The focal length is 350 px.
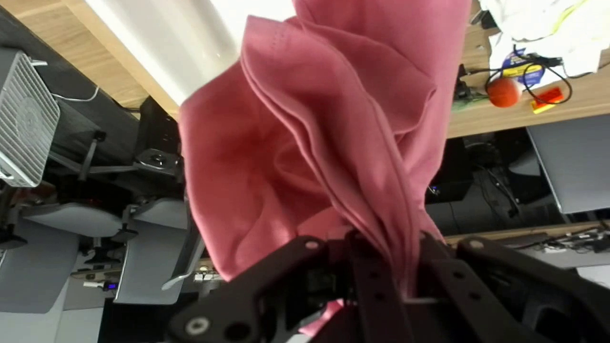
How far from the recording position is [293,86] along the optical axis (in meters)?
0.13

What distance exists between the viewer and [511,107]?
1042 millimetres

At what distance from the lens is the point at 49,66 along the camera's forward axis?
195.2cm

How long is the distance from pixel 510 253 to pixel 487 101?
1.02 metres

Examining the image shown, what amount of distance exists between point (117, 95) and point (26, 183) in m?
1.44

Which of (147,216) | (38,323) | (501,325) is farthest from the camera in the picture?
(38,323)

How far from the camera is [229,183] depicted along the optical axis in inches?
6.61

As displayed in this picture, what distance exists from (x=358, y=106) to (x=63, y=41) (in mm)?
883

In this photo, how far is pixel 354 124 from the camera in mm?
127

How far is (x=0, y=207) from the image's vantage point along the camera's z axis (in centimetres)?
223.9

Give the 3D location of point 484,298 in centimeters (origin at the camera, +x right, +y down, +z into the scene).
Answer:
(4.5, 3.2, 8.8)

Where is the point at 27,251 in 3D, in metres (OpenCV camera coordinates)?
(-1.869, 0.523, 2.344)

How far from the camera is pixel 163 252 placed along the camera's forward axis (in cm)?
266.5

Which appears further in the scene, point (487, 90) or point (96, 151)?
point (96, 151)

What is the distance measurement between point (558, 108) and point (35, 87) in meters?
2.46

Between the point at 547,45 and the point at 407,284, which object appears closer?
the point at 407,284

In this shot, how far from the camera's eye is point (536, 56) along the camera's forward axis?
82.5 centimetres

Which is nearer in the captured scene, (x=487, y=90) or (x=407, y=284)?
(x=407, y=284)

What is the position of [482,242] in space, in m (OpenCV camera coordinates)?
(0.061, 0.024, 0.121)

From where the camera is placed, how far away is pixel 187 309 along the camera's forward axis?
9.0cm

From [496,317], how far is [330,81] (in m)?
0.09

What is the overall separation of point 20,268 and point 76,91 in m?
1.24

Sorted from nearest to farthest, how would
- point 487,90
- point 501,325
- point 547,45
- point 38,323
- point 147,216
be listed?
point 501,325
point 547,45
point 487,90
point 147,216
point 38,323
